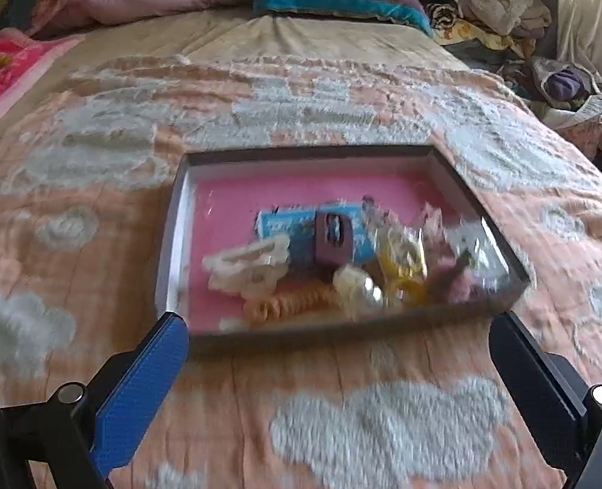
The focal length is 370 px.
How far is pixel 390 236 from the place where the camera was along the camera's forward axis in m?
0.30

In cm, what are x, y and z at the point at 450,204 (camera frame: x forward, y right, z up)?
(39.5, 16.9, 4.4)

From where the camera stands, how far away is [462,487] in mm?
199

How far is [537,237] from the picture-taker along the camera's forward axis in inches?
14.37

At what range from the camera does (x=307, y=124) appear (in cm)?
51.4

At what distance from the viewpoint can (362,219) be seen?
324 millimetres

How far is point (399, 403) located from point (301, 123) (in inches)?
15.73

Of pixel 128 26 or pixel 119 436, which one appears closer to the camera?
pixel 119 436

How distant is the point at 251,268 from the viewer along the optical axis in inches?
11.29

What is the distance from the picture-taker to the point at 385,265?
28.5 centimetres

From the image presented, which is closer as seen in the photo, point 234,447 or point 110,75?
point 234,447

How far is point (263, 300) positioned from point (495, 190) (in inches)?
13.04

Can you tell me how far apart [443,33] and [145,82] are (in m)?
1.38

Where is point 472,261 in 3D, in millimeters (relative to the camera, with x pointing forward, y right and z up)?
(292, 145, -16)

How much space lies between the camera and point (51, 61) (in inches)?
29.54

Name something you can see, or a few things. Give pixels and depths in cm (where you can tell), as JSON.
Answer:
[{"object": "orange coil tie", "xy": [286, 305]}, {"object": "shallow tray", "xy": [181, 206], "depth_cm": 35.3}, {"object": "maroon clip", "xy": [334, 239], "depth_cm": 30.4}]

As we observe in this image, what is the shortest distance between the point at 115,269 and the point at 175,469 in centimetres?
18.5

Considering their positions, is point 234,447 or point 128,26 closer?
point 234,447
